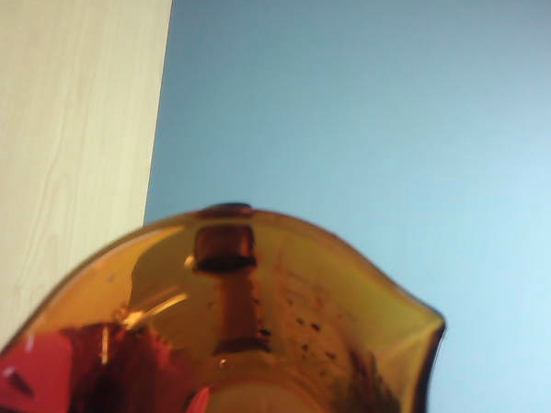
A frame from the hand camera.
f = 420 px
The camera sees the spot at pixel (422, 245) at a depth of 62 cm.
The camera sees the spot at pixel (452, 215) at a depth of 62 cm.
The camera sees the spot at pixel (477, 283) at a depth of 61 cm.
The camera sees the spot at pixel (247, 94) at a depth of 67 cm.
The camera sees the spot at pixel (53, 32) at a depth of 42 cm.
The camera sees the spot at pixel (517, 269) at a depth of 60 cm.
